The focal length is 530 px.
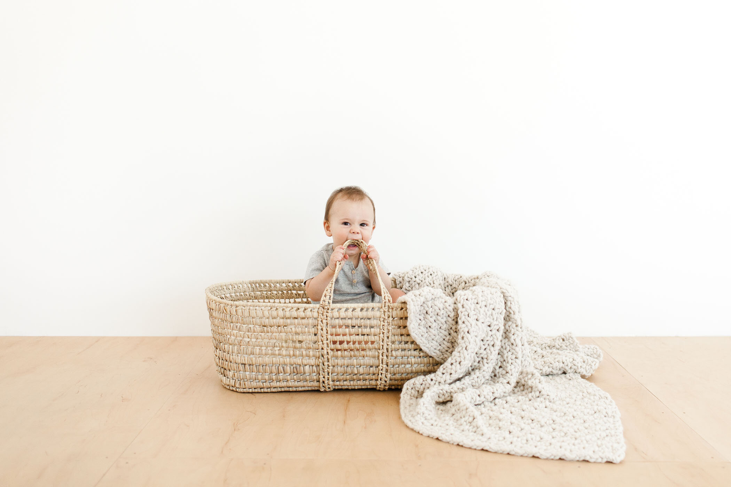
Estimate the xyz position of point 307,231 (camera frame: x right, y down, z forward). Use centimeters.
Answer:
(-22, -5, 205)

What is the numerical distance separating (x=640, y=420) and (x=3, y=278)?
2.23 metres

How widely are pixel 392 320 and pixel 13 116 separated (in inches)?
65.5

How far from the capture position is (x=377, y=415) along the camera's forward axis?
1.31m

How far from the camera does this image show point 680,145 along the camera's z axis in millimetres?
2041

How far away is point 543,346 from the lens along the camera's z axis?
172 centimetres

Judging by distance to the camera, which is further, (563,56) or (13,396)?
(563,56)

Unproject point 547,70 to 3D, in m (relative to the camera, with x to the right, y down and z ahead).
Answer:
(0.69, -0.66, 2.01)

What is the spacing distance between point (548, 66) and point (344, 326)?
131 cm

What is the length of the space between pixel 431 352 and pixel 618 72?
4.52ft

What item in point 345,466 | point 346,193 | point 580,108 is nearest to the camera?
point 345,466

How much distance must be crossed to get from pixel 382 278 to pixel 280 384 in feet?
1.47

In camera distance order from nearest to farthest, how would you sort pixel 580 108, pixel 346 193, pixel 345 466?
pixel 345 466 → pixel 346 193 → pixel 580 108

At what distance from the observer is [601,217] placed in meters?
2.07

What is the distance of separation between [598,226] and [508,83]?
66 cm

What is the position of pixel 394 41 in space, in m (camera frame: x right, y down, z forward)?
(0.11, -0.76, 1.98)

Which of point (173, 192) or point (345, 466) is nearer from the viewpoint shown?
point (345, 466)

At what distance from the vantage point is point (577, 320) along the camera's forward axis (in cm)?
210

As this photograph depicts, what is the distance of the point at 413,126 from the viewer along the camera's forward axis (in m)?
2.01

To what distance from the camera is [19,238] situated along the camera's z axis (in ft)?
6.67

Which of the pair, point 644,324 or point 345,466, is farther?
point 644,324

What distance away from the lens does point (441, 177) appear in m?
2.03

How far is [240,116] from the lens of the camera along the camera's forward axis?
200 cm
